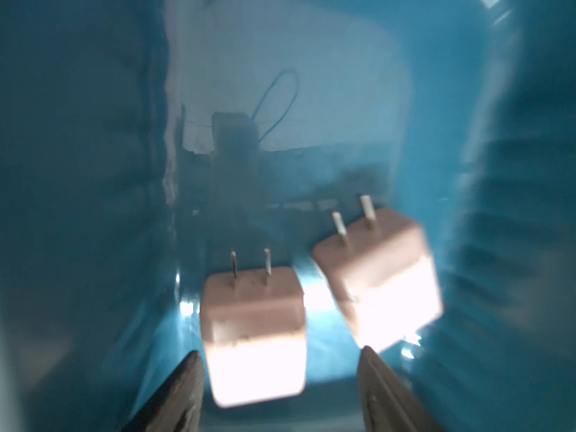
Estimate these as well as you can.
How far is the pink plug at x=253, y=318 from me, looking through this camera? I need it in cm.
9.0 cm
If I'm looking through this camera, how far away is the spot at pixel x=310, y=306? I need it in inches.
4.8 in
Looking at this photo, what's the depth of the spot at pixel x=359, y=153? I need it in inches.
4.2 in
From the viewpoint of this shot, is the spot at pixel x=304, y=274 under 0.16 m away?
Yes
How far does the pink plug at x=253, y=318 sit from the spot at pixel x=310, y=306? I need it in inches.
1.6 in
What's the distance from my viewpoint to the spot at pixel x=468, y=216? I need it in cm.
12.4 cm
